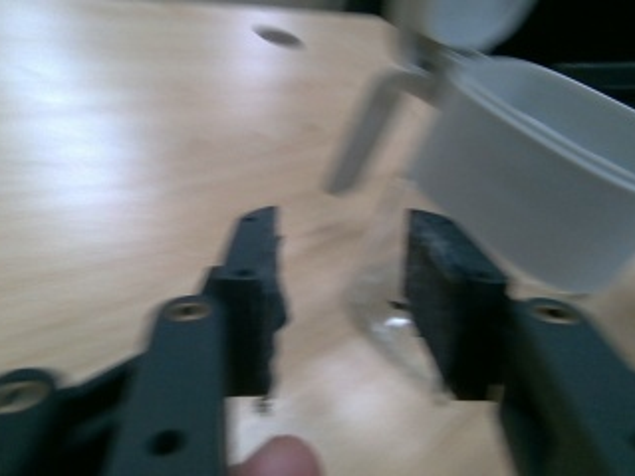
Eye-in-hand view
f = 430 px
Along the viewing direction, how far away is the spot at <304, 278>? 19.5 cm
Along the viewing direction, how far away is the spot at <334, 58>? 43.5 cm
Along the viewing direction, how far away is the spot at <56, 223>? 17.6 cm
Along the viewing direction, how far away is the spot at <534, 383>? 6.4 cm
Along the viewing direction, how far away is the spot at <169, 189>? 21.3 cm
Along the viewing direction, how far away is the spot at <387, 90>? 17.8 cm
